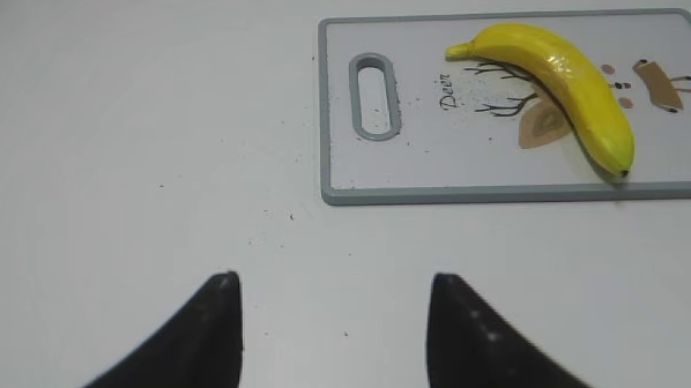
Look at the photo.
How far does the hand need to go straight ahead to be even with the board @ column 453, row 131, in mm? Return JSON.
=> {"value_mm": 338}
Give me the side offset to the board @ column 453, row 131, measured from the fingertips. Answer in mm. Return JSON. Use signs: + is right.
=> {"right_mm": 100}
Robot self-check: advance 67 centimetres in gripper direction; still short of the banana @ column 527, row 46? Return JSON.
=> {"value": false}
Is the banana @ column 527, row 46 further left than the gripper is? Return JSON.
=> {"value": false}
